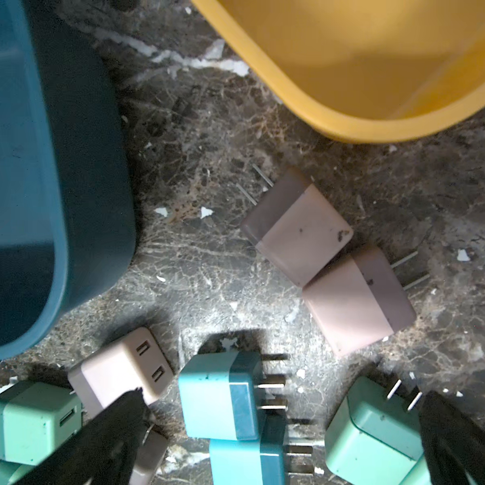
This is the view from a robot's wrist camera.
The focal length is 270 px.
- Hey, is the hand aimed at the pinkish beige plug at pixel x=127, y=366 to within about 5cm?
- No.
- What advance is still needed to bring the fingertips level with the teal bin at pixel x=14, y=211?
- Around 10.2cm.
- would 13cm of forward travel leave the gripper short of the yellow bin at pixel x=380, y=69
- No.
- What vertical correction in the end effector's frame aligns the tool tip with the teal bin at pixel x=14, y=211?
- Up by 2.8cm.
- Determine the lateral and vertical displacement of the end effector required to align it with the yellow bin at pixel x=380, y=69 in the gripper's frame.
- Right by 5.2cm and up by 10.1cm.
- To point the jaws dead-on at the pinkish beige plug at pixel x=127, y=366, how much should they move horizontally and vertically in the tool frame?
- Left by 8.8cm and down by 4.0cm.
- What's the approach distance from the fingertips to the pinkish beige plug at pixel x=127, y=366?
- Around 4.8cm.
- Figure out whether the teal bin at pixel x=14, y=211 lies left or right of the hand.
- Left.
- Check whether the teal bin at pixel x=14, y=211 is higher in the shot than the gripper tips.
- Yes.
